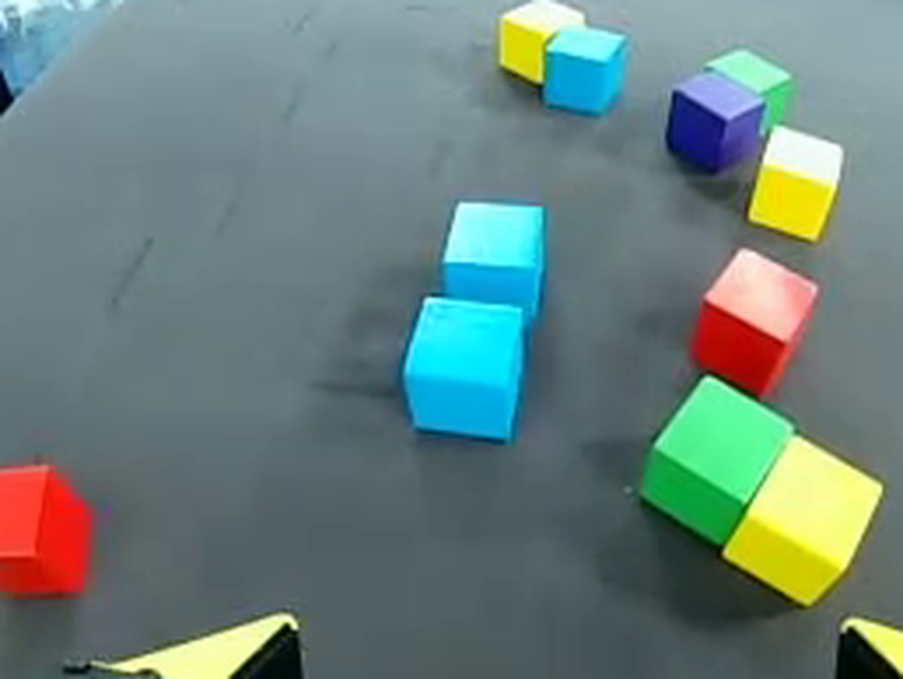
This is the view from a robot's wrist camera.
Question: For someone standing in front of the camera and facing it, is the green cube at pixel 715,453 to their right or left?
Answer: left

Question: Pulled directly away from the camera, would the green cube at pixel 715,453 lead the way ahead of the purple cube at pixel 715,120?
Answer: no

Question: Someone directly behind the camera, looking where it looks, wants to face the green cube at pixel 715,453. Should they turn right or left?
Answer: right

